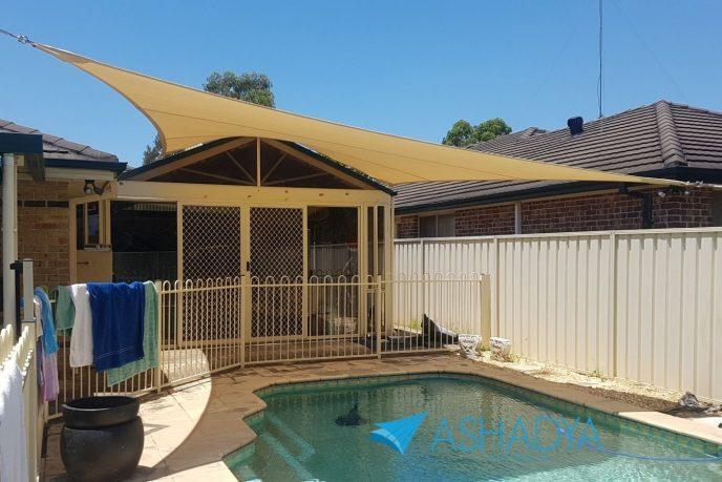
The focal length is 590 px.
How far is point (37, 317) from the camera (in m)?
5.555
